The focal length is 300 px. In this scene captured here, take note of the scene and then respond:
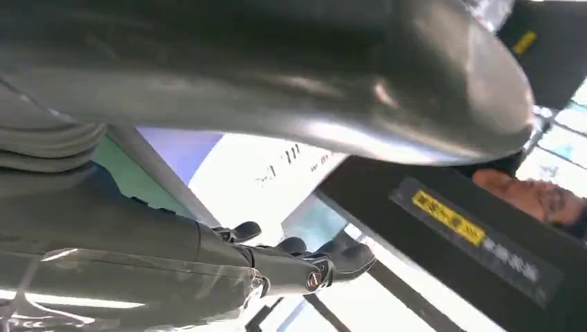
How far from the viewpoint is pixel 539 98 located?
565mm

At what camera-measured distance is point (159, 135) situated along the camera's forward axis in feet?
0.695

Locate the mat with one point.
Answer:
(277, 173)

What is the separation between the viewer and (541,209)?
806mm

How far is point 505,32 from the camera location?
68.6 centimetres
